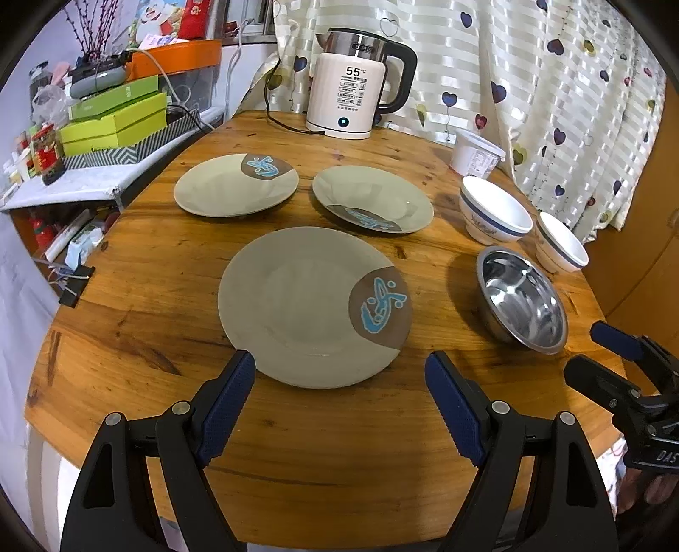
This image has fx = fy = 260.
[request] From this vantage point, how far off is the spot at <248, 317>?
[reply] 17.6 cm
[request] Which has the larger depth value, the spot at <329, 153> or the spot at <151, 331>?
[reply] the spot at <329, 153>
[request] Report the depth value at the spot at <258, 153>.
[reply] 36.5 cm
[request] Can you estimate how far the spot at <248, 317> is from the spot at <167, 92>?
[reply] 58.1 cm
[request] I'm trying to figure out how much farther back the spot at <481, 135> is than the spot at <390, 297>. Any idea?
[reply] 40.0 cm
